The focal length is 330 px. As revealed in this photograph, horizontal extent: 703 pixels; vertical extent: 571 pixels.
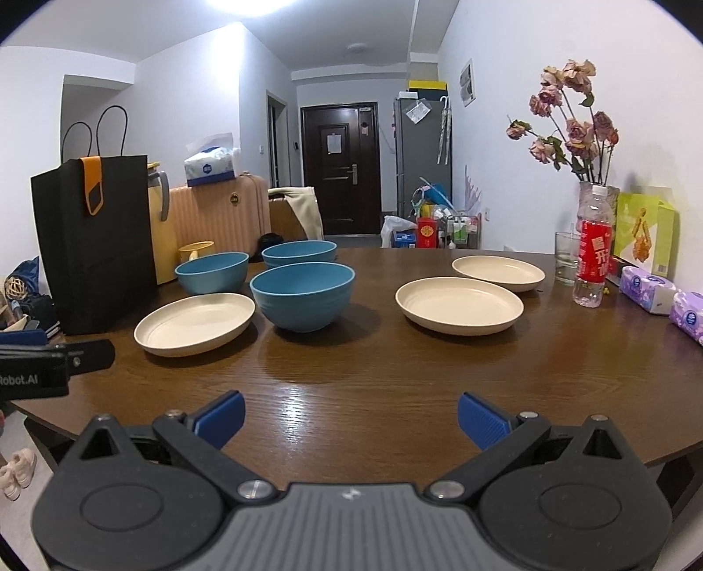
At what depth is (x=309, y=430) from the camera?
285 mm

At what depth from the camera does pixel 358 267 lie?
75.0 centimetres

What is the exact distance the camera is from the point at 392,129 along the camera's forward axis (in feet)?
14.78

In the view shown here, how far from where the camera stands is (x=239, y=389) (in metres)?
0.34

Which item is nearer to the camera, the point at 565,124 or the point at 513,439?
the point at 513,439

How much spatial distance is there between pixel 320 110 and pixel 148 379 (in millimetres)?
5315

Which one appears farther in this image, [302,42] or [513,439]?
[302,42]

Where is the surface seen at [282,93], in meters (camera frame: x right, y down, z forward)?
(-0.991, -3.117, 3.723)

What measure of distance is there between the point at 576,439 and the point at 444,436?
21.5 cm

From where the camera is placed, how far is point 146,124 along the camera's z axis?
8.358 feet

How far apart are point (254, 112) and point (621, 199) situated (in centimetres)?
345.1

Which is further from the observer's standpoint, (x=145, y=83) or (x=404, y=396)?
(x=145, y=83)

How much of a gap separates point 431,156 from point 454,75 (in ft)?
3.04

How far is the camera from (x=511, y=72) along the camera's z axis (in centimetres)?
121.1

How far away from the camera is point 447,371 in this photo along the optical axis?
1.183 feet

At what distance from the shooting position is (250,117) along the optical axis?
281.4 centimetres

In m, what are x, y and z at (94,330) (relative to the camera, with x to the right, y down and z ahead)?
(-0.499, 0.029, 0.482)

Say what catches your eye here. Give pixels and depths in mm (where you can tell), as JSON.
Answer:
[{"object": "red-label bottle", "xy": [593, 259], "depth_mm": 466}, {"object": "glass", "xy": [567, 259]}]
